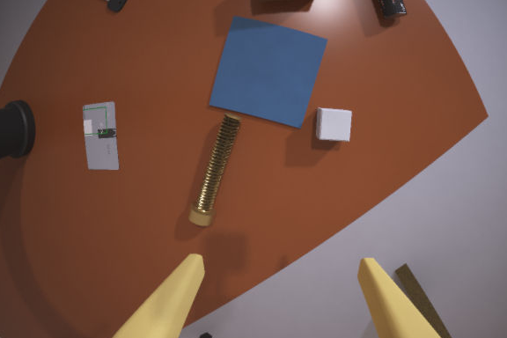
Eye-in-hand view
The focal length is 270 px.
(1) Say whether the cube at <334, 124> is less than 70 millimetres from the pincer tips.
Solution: no
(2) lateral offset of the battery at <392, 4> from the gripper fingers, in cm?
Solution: right by 11.0 centimetres
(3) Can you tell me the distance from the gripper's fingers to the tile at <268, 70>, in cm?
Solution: approximately 21.2 centimetres
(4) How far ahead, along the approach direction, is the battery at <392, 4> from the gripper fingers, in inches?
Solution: approximately 6.5 inches
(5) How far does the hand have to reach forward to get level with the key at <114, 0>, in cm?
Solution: approximately 18.2 centimetres
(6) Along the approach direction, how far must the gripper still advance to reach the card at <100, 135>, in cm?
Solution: approximately 18.6 centimetres
